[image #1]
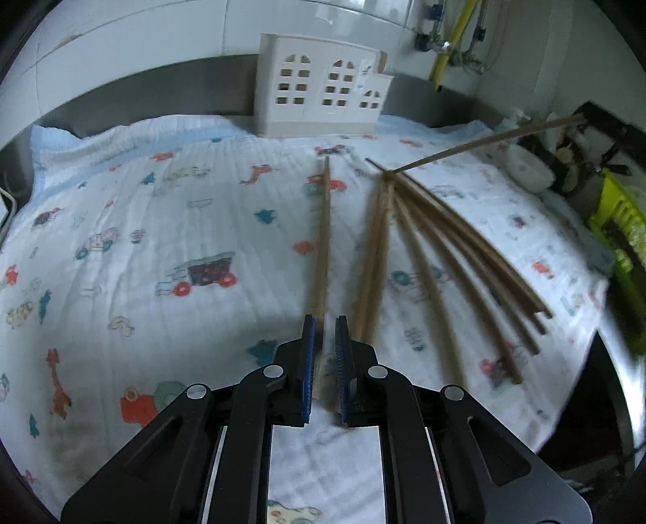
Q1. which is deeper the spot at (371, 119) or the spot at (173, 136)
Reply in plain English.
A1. Of the spot at (371, 119) and the spot at (173, 136), the more distant from the viewpoint is the spot at (371, 119).

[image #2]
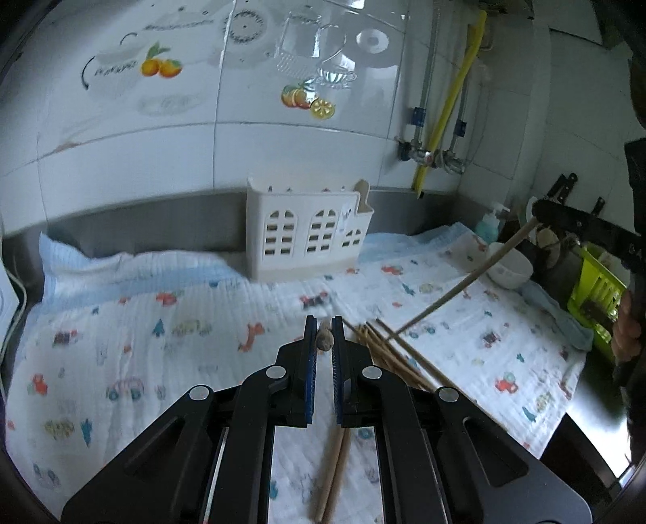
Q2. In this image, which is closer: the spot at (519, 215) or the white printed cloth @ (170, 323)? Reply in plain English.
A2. Comparing how far the spot at (519, 215) and the white printed cloth @ (170, 323) are from the camera, the nearer is the white printed cloth @ (170, 323).

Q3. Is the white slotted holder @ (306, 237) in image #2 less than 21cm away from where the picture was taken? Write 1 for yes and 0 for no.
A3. 0

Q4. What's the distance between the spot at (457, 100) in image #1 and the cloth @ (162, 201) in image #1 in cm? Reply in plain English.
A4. Between the spot at (457, 100) in image #1 and the cloth @ (162, 201) in image #1, the distance is 66.3cm.

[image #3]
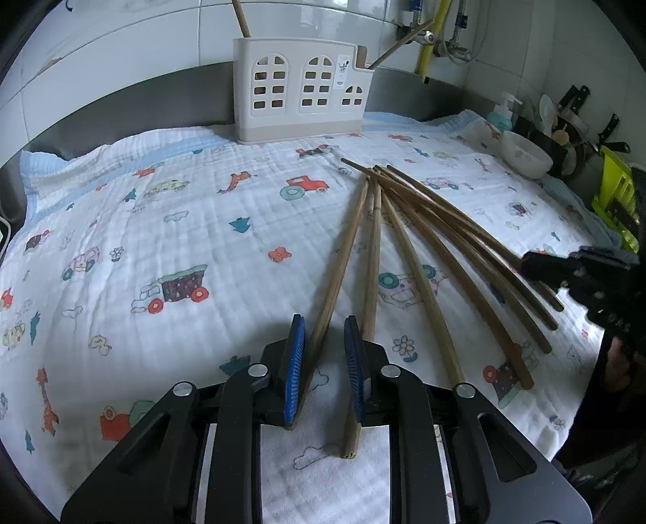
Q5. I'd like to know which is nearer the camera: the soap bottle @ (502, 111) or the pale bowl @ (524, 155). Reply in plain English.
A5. Checking the soap bottle @ (502, 111) against the pale bowl @ (524, 155), the one with less depth is the pale bowl.

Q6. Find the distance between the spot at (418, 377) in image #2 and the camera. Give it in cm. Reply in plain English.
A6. The photo places the spot at (418, 377) in image #2 at a depth of 24.6cm.

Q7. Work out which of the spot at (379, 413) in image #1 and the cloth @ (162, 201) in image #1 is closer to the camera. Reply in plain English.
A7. Between the cloth @ (162, 201) in image #1 and the spot at (379, 413) in image #1, the nearer to the camera turns out to be the spot at (379, 413) in image #1.

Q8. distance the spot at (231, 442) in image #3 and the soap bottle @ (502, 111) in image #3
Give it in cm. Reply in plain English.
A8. The direct distance between the spot at (231, 442) in image #3 and the soap bottle @ (502, 111) in image #3 works out to 67.3cm.

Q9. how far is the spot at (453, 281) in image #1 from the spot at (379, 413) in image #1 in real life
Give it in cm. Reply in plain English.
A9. As the crow flies, the spot at (379, 413) in image #1 to the spot at (453, 281) in image #1 is 14.1cm.

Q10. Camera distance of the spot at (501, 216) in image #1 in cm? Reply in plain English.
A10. The distance between the lens and the spot at (501, 216) in image #1 is 26.8cm.

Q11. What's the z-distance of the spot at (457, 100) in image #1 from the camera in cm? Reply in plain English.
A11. The distance between the lens and the spot at (457, 100) in image #1 is 46.9cm.

